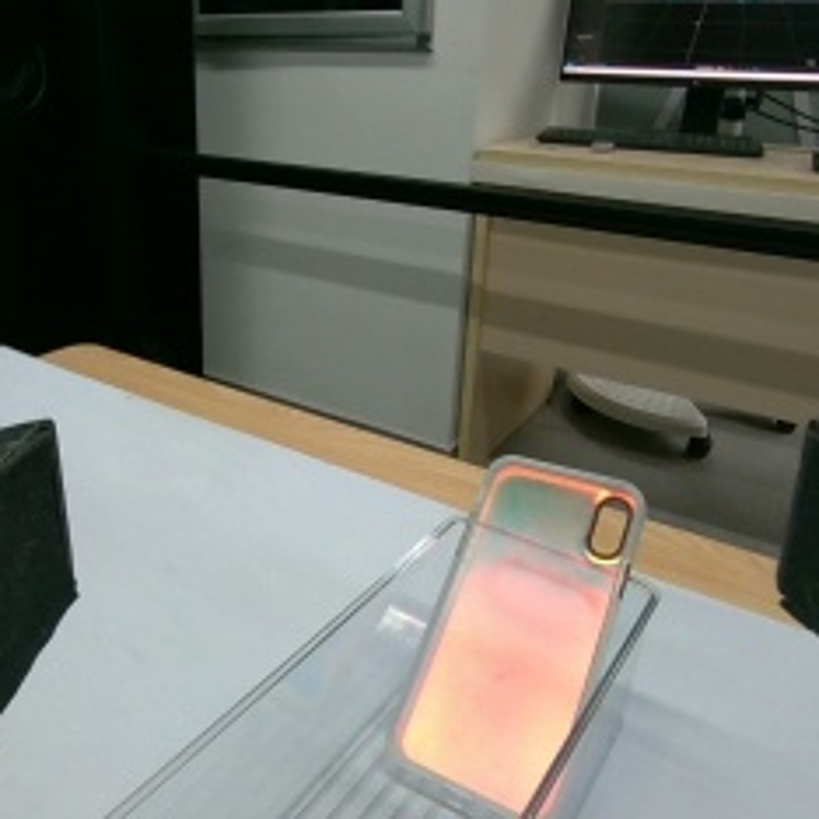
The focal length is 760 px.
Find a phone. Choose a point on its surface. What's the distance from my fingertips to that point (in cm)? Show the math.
Where the fingertips would meet: at (415, 442), depth ≈ 11.2 cm
Phone: at (519, 631), depth ≈ 32.1 cm
Forward = object depth − fingertip depth = 32.1 − 11.2 = 20.9 cm
Right of the fingertips ≈ 6.1 cm
Down from the fingertips ≈ 9.3 cm
Total distance = √(forward² + right² + down²) = √(20.9² + 6.1² + 9.3²) = 23.7 cm
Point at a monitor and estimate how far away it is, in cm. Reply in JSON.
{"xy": [708, 36], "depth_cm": 154.4}
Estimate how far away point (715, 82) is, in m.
1.564
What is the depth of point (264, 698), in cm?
26.0
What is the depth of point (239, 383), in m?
2.024
